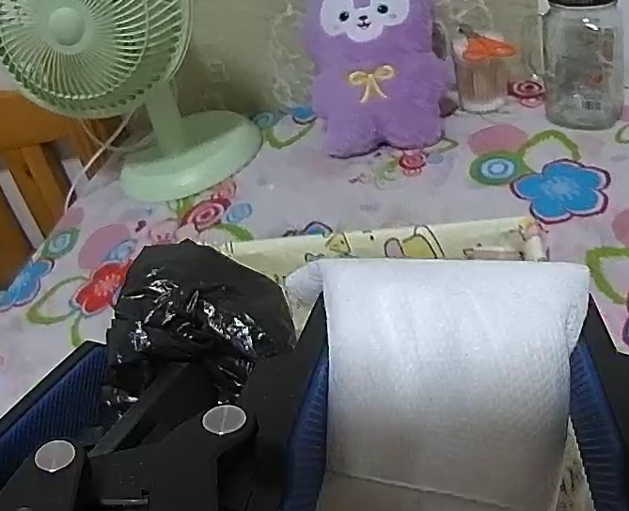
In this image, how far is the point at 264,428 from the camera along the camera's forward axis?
0.085m

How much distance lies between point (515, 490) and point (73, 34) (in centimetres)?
47.4

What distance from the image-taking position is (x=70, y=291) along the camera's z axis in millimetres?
506

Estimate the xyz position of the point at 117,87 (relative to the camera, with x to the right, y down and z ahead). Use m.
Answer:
(-0.183, -0.141, 0.487)

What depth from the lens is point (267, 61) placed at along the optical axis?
668 mm

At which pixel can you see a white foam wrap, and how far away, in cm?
[450, 366], 10.1 cm

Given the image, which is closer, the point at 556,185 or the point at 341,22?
the point at 556,185

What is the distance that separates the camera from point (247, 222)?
1.706 ft

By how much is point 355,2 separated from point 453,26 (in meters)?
0.136

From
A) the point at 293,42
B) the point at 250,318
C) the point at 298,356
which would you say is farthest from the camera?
the point at 293,42

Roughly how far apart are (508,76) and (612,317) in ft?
1.133

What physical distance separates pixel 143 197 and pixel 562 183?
42.0cm

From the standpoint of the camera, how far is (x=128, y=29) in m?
0.447

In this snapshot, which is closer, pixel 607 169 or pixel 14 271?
pixel 607 169

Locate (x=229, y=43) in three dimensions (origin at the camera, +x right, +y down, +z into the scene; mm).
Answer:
(-110, -248, 663)

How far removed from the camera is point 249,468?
8.0cm

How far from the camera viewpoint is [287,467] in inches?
3.11

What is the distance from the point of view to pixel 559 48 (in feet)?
1.524
